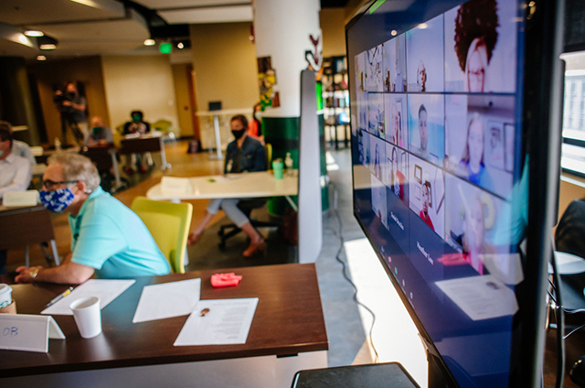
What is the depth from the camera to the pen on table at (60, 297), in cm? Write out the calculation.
Edges: (45, 307), (73, 287)
Physical size parallel to the image plane ~ 13.5 cm
Apparent size = sqrt((73 - 45)**2 + (307 - 287)**2) = 34 px
Focal length ~ 390 px
Depth = focal length * physical size / apparent size = 390 * 13.5 / 34 = 154.9 cm
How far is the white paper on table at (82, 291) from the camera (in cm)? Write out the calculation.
Edges: (41, 312), (135, 281)
Physical size parallel to the image plane ~ 40.2 cm
Apparent size = sqrt((135 - 41)**2 + (312 - 281)**2) = 99 px
Depth = focal length * physical size / apparent size = 390 * 40.2 / 99 = 158.4 cm
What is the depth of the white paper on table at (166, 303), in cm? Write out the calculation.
Edges: (136, 307), (200, 297)
Physical size parallel to the image plane ~ 24.4 cm
Apparent size = sqrt((200 - 136)**2 + (307 - 297)**2) = 65 px
Depth = focal length * physical size / apparent size = 390 * 24.4 / 65 = 146.4 cm
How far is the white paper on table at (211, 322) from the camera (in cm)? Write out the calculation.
Edges: (173, 344), (258, 299)
Physical size parallel to the image plane ~ 32.7 cm
Apparent size = sqrt((258 - 173)**2 + (344 - 299)**2) = 96 px
Depth = focal length * physical size / apparent size = 390 * 32.7 / 96 = 132.8 cm
